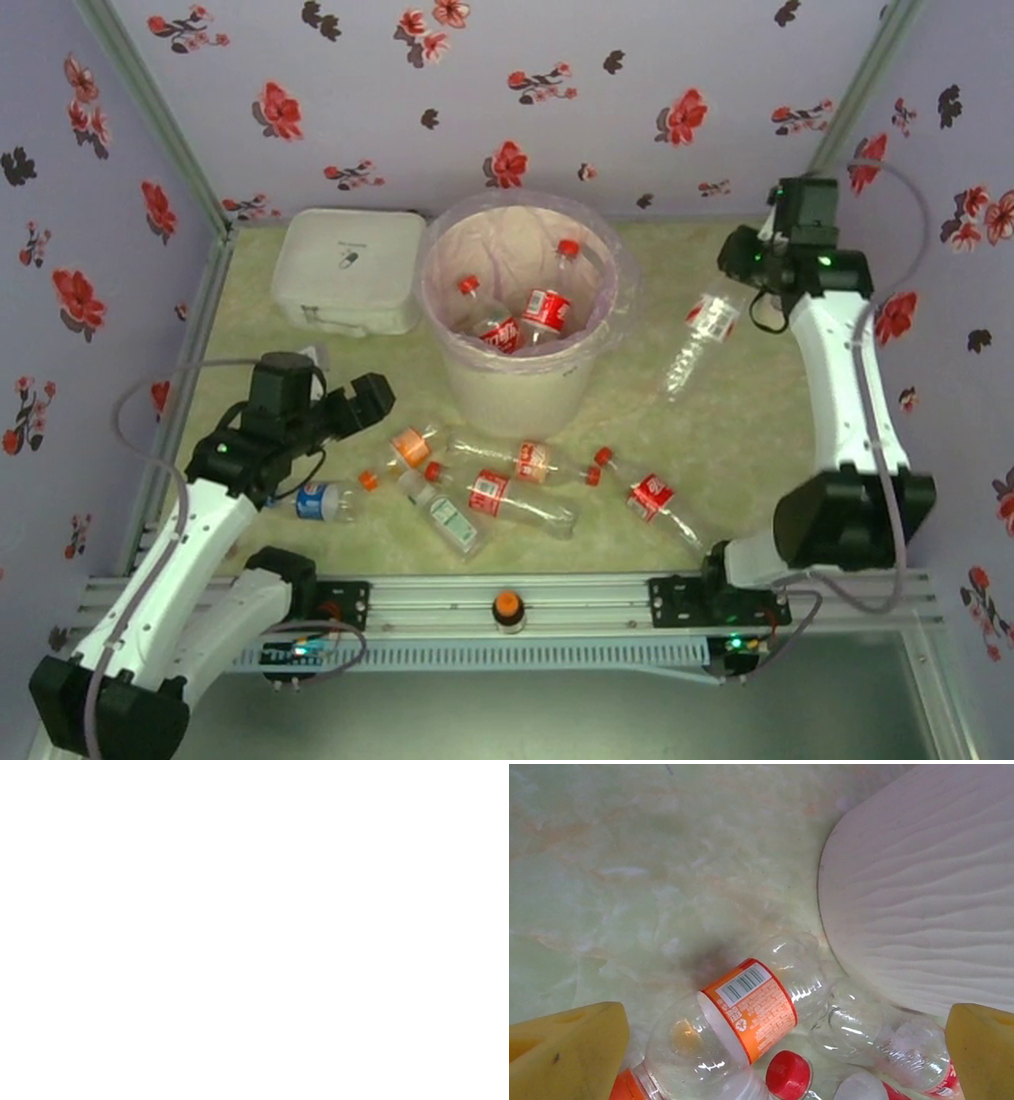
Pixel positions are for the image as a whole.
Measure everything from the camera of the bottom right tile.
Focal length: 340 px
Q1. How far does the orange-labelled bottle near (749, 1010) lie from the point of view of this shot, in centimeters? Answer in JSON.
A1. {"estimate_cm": 20.2}

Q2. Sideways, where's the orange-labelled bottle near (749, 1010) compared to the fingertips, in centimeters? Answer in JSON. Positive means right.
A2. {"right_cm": -2.2}

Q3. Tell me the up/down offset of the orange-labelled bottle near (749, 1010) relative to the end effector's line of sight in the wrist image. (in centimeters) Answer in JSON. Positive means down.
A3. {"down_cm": 8.7}

